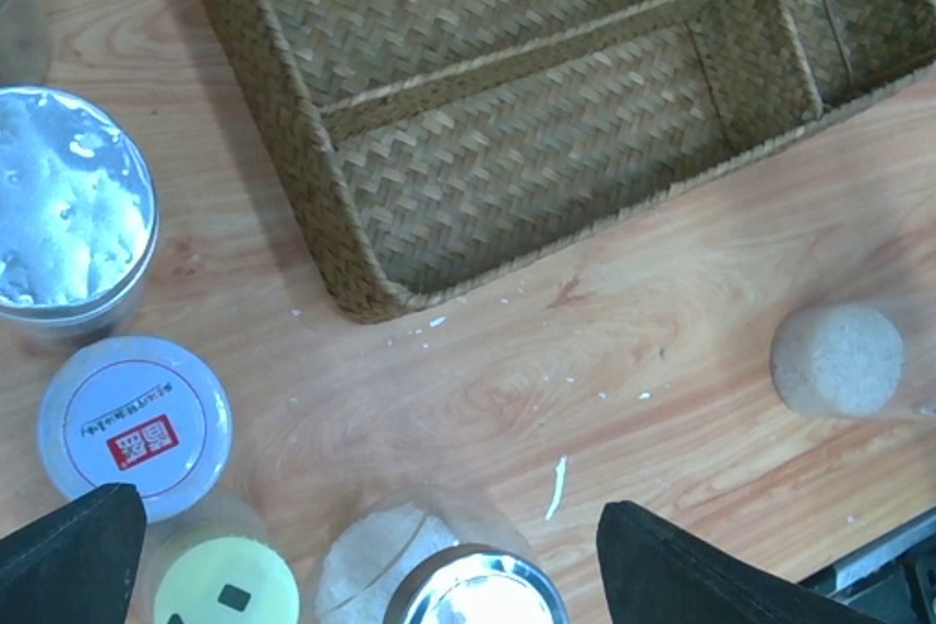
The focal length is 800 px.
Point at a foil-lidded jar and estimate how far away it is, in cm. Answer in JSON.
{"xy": [36, 204], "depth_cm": 19.4}
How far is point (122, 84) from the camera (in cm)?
34.5
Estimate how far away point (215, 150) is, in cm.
35.8
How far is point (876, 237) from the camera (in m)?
0.48
